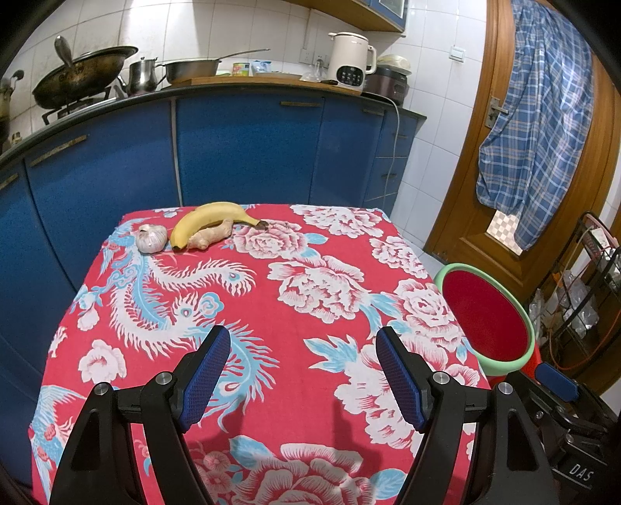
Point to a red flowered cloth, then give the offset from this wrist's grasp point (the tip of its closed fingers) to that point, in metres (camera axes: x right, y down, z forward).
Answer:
(272, 311), offset (-0.038, 0.019, 0.145)

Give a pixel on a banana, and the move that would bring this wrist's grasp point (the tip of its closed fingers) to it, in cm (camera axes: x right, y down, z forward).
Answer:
(210,222), offset (-15.9, -10.8, 24.5)

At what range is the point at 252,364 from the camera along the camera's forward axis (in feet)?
0.726

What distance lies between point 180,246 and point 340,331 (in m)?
0.253

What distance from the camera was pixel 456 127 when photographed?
932mm

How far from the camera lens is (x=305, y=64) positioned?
0.960 metres

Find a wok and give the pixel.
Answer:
(82,78)

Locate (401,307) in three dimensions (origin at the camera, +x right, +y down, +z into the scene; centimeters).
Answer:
(12.9, 5.6, 30.1)

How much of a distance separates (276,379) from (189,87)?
561mm

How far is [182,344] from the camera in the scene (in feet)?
0.731

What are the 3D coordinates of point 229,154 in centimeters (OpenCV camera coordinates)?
(-20.1, -29.5, 56.6)

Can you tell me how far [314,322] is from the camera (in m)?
0.270

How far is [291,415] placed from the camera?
0.186 metres

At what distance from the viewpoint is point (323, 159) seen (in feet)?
2.644

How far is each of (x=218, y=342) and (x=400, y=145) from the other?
1312 mm

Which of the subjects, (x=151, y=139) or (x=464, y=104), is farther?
(x=464, y=104)

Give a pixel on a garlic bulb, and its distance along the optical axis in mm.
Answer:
(151,238), 306 mm

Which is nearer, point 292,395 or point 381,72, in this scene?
point 292,395

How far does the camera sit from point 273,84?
1.606ft

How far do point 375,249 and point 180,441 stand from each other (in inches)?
15.33

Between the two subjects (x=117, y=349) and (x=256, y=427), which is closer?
(x=256, y=427)

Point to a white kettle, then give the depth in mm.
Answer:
(349, 62), 704 mm
